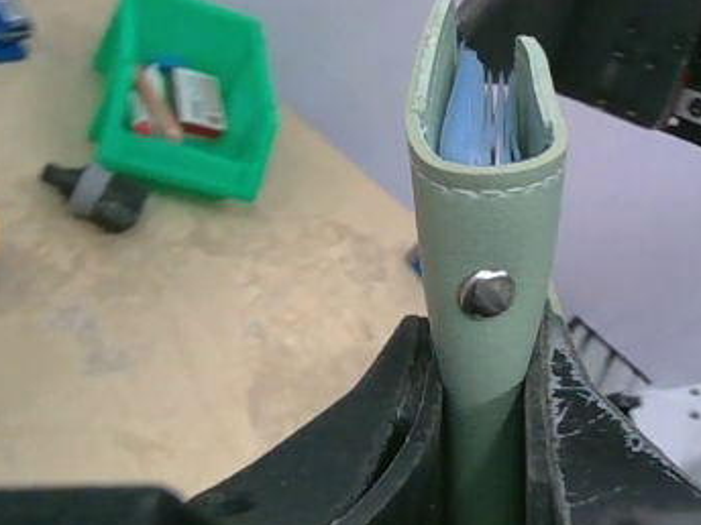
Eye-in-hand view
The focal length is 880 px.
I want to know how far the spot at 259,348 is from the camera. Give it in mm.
Approximately 653 mm.

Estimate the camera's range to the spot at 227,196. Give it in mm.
Approximately 705 mm.

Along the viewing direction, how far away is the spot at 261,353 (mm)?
Approximately 653 mm.

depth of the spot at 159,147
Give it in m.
Approximately 0.671 m.

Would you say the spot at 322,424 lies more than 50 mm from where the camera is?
Yes.

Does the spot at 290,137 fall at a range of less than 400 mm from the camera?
No.

